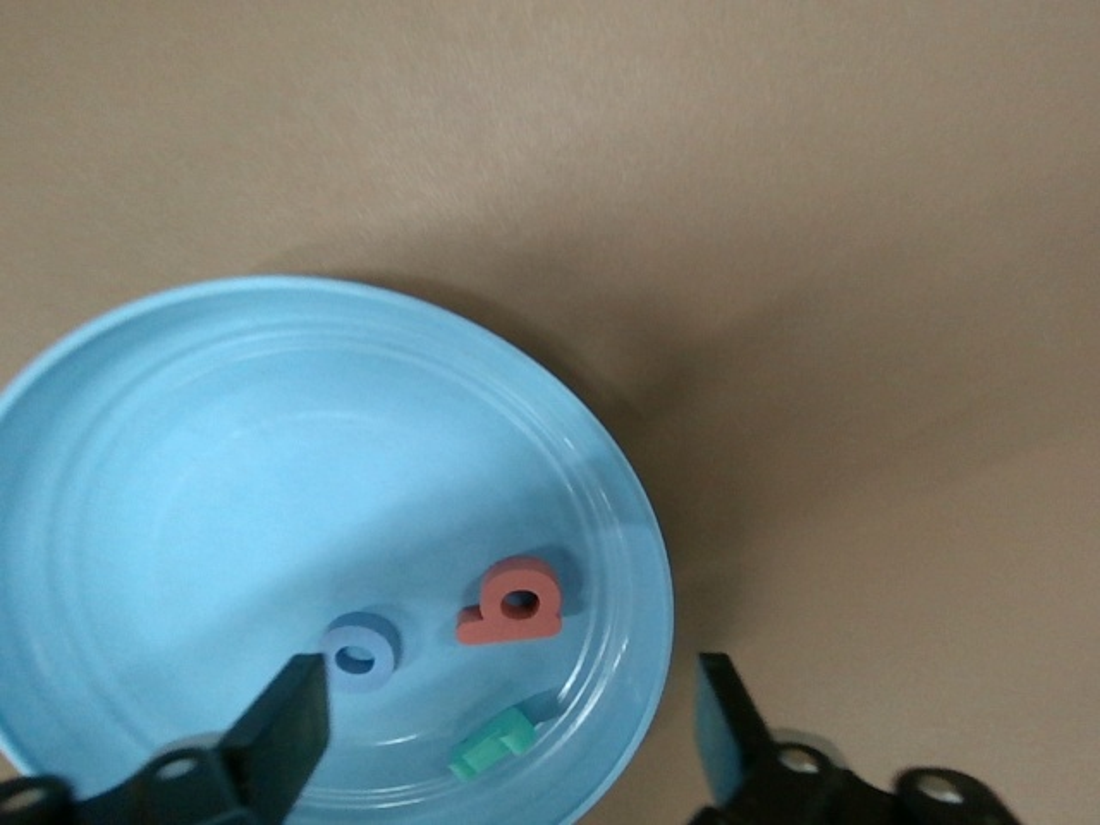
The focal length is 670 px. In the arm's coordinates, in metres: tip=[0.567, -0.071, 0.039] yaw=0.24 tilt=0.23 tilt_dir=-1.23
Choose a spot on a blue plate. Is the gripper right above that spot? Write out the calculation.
Blue plate: pixel (207, 483)
Going straight down, the gripper lands at: (517, 593)
Error right in the picture ≈ -0.088 m
Error up in the picture ≈ 0.034 m
Picture right, in the arm's axes = (cos(yaw), sin(yaw)) = (cos(0.24), sin(0.24)) = (0.971, 0.238)
Picture up, in the arm's axes = (-sin(yaw), cos(yaw)) = (-0.238, 0.971)
Move = error right · picture right + error up · picture up = -0.088 · (0.971, 0.238) + 0.034 · (-0.238, 0.971) = (-0.094, 0.012) m
Goal = tip + move = (0.567, -0.071) + (-0.094, 0.012) = (0.473, -0.059) m
Length of the move = √((-0.094)² + 0.012²) = 0.095 m
Lined up (within 0.02 m)? 0.095 ≥ 0.02, so no
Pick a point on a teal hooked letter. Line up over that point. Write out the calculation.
Teal hooked letter: pixel (499, 743)
Going straight down, the gripper lands at: (517, 593)
Error right in the picture ≈ -0.007 m
Error up in the picture ≈ -0.054 m
Picture right, in the arm's axes = (cos(yaw), sin(yaw)) = (cos(0.24), sin(0.24)) = (0.971, 0.238)
Picture up, in the arm's axes = (-sin(yaw), cos(yaw)) = (-0.238, 0.971)
Move = error right · picture right + error up · picture up = -0.007 · (0.971, 0.238) + (-0.054) · (-0.238, 0.971) = (0.006, -0.054) m
Goal = tip + move = (0.567, -0.071) + (0.006, -0.054) = (0.573, -0.125) m
Length of the move = √(0.006² + (-0.054)²) = 0.054 m
Lined up to begin with (within 0.02 m)? 0.054 ≥ 0.02, so no
